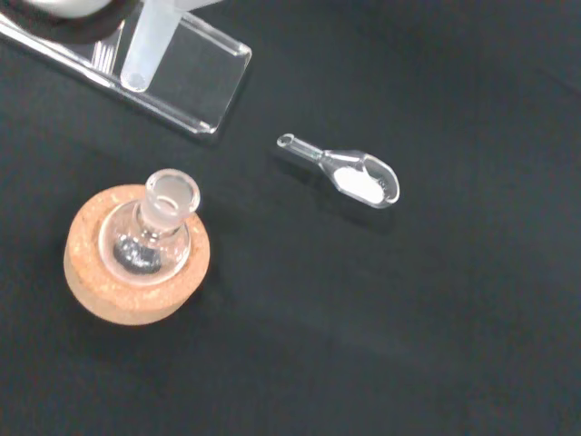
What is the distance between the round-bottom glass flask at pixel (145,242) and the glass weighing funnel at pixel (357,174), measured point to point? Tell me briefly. ~7.8 inches
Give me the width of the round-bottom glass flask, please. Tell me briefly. It measures about 1.8 inches.
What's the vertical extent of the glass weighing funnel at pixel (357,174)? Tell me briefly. I'd say 0.9 inches.
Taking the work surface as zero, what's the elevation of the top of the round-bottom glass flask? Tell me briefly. It reaches 3.5 inches.
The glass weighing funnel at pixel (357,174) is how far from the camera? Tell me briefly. Somewhere near 17.2 inches.
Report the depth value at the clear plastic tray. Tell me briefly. It's roughly 16.5 inches from the lens.
